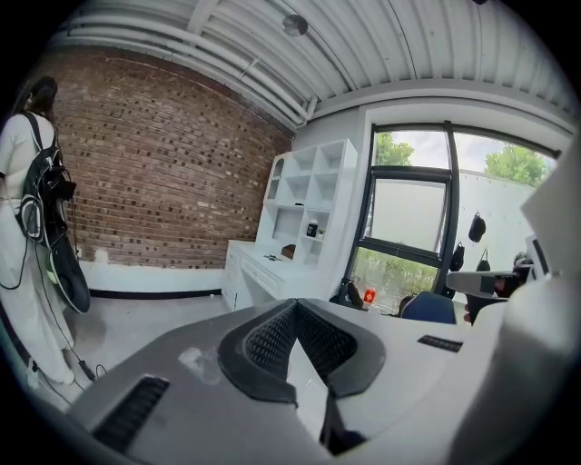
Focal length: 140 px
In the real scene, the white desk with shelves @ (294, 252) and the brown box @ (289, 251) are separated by 3.7 in, point to point.
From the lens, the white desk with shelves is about 47.9 in away.
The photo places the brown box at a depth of 51.0 in.
